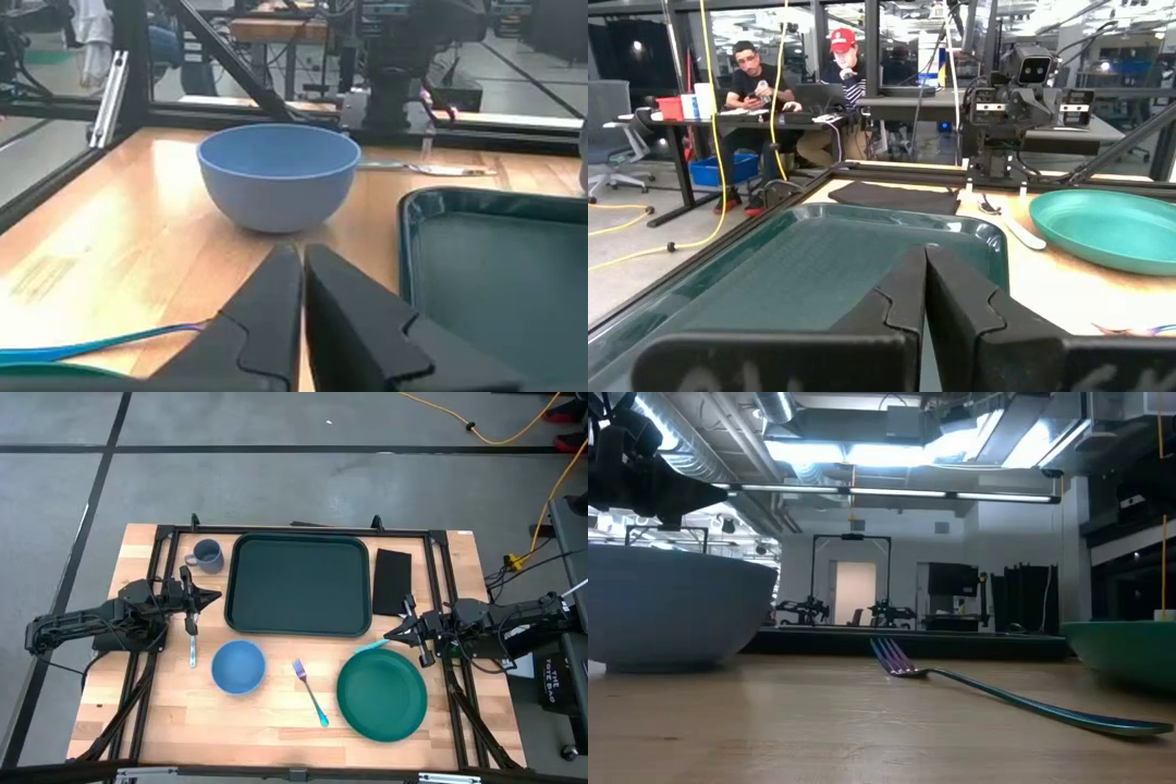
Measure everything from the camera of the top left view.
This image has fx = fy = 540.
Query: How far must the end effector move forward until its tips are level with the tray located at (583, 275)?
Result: 27.8 cm along the approach axis.
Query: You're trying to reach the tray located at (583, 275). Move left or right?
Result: From what I can see, right.
